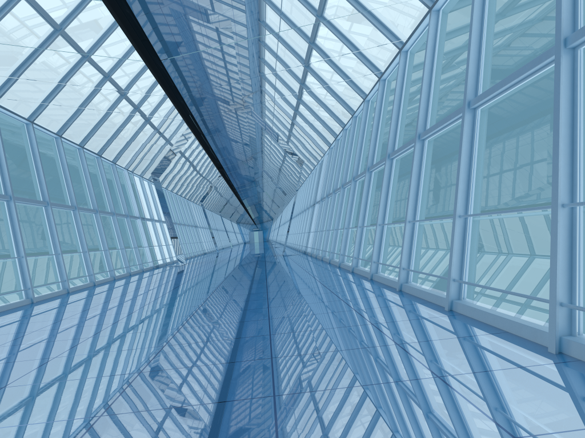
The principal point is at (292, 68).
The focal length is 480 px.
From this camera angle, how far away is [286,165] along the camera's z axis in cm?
2326

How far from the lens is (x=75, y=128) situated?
533 inches

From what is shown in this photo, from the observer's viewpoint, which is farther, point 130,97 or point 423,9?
point 130,97

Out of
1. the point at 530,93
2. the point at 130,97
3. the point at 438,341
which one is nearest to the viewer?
the point at 438,341

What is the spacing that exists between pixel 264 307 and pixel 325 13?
4.27 metres

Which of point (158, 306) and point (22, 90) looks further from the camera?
point (22, 90)

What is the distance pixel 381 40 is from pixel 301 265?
8.40 m

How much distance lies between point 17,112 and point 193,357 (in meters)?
10.4

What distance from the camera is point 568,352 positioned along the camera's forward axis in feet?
10.4

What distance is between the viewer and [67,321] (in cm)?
687

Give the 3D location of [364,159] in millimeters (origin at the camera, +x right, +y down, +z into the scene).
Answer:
(3713, 4744, 25052)

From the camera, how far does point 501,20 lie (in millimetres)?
41499

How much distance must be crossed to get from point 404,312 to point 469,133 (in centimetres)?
215

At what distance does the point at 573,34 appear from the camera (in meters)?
3.93

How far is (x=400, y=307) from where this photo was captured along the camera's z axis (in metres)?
5.58

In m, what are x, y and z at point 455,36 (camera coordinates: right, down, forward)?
(12.84, -2.56, 38.22)

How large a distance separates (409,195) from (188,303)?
3.95 meters

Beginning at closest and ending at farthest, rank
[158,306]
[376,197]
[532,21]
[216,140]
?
1. [158,306]
2. [216,140]
3. [376,197]
4. [532,21]

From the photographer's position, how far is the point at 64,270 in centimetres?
1227

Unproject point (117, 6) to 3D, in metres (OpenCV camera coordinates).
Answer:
(-2.12, -0.75, 5.88)

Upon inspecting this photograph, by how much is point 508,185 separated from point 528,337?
103 ft

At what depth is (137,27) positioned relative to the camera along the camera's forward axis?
645 cm

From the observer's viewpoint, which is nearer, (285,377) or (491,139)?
(285,377)
